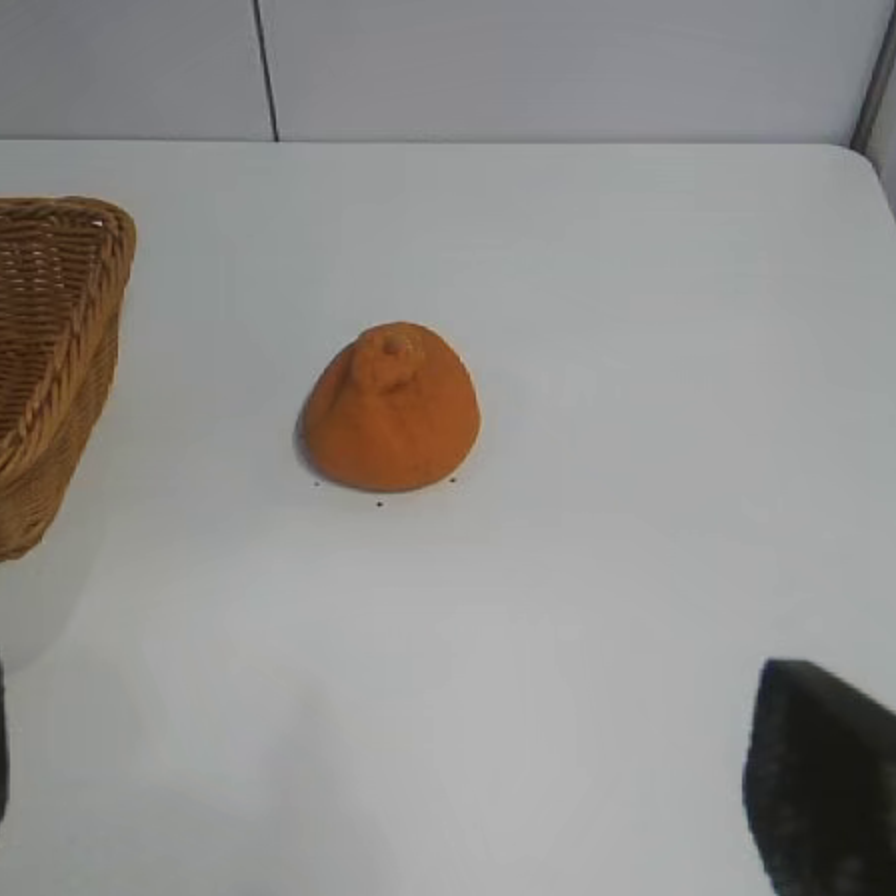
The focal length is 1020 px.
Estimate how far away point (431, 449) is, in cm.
45.1
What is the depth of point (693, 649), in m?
0.408
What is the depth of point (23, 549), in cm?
44.4
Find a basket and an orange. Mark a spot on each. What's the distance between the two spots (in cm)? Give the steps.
Basket: pixel (57, 383), depth ~ 41.8 cm
Orange: pixel (393, 411), depth ~ 43.9 cm
Difference in the image plane ~ 13.7 cm
Depth difference = 43.9 - 41.8 = 2.1 cm
Distance = sqrt(difference in the image plane**2 + depth difference**2) = sqrt(13.7**2 + 2.1**2) = 13.9 cm
